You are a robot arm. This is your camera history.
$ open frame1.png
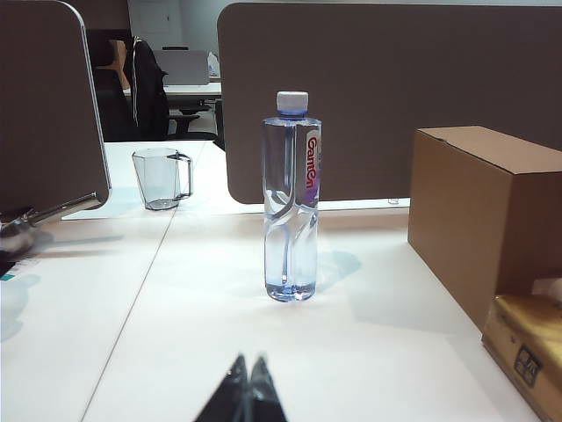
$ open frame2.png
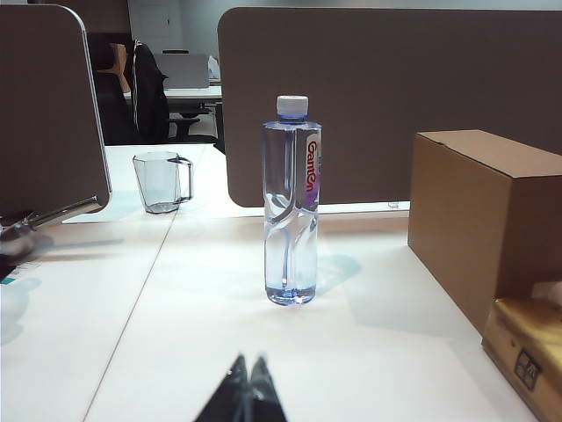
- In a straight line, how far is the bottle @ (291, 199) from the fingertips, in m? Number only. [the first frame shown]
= 0.332
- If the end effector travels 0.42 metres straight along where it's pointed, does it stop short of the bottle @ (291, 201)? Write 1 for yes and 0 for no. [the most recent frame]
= 0
